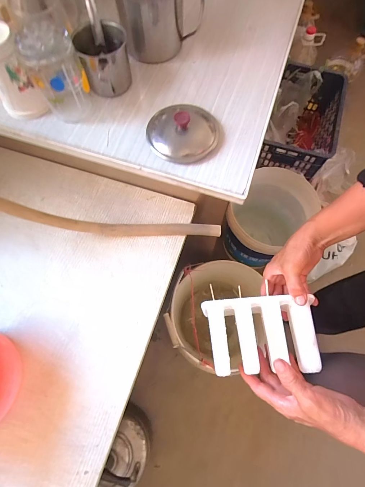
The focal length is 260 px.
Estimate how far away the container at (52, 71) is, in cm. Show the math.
Edge pixels: (33, 20), (75, 122)
Physical size ≈ 14.8 cm
Size in the image = √((75 - 33)² + (122 - 20)²) = 110 px
Depth = focal length × physical size / size in the image = 260 × 14.8 / 110 = 35.0 cm
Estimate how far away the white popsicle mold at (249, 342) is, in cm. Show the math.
Edge pixels: (210, 335), (316, 335)
Physical size ≈ 15.5 cm
Size in the image = 316 - 210 = 106 px
Depth = focal length × physical size / size in the image = 260 × 15.5 / 106 = 38.0 cm
